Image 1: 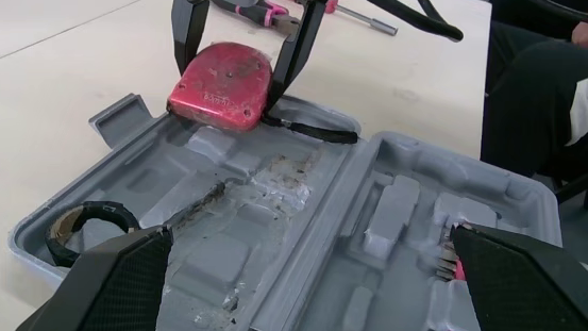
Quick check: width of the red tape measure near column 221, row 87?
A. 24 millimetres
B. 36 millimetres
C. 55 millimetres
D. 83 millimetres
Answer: C.
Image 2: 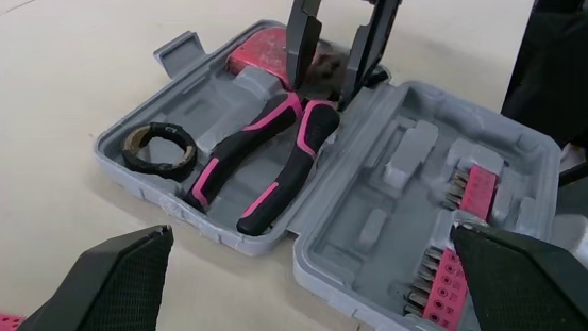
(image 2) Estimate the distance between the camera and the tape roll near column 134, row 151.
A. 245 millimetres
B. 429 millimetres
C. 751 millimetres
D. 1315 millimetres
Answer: A.
